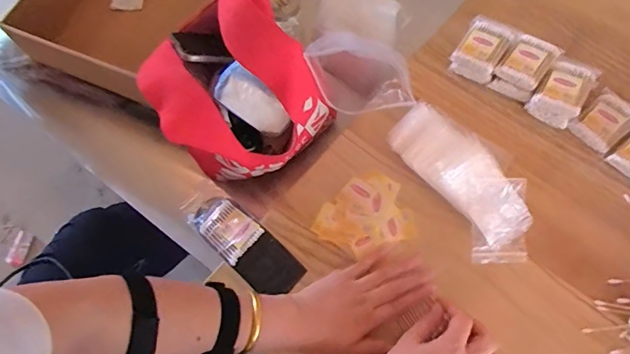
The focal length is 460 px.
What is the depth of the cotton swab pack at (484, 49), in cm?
64.7
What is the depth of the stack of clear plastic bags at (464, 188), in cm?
57.1
